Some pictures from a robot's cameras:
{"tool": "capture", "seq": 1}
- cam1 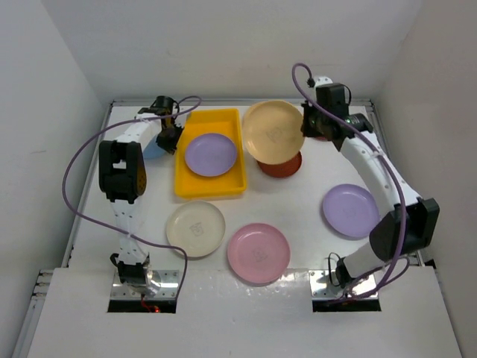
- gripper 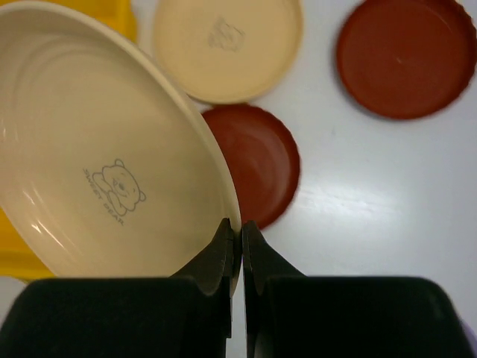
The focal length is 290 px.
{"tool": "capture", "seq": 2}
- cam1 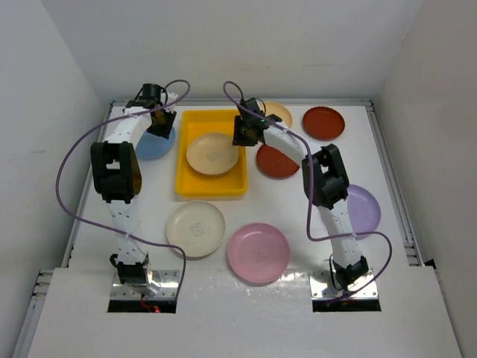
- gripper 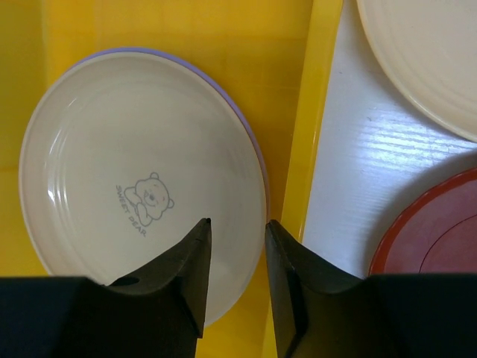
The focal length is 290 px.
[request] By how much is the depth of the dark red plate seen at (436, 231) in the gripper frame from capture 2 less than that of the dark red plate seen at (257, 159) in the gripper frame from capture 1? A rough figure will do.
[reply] 209 millimeters
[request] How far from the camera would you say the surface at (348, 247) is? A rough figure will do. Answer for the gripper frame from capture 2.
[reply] 198 millimeters
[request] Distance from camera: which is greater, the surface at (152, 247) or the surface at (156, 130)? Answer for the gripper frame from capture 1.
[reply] the surface at (152, 247)
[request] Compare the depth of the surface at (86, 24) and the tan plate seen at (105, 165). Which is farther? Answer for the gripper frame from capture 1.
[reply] the tan plate seen at (105, 165)
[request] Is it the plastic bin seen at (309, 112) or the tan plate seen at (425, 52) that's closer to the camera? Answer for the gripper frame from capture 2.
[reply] the plastic bin
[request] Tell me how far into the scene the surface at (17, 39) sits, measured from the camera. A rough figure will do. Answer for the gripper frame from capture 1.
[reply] 140 millimeters
